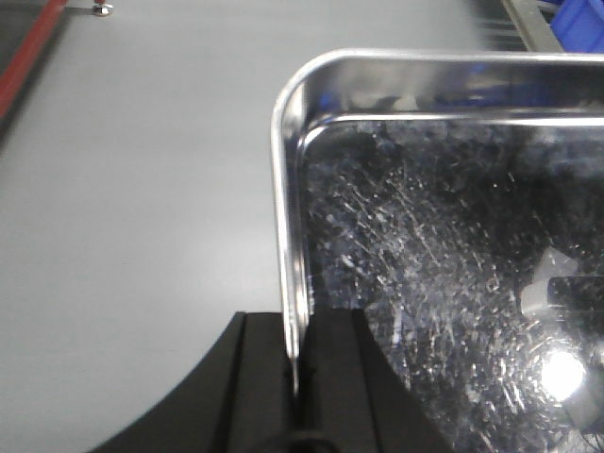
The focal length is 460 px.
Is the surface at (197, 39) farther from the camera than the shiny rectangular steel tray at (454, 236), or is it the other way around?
surface at (197, 39)
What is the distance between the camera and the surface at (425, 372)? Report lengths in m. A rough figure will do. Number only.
0.14
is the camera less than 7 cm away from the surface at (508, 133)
no
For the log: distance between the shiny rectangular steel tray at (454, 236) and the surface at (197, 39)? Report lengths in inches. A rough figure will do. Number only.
80
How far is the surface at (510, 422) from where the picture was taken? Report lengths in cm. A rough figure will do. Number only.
13
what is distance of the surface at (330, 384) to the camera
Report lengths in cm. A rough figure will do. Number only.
9
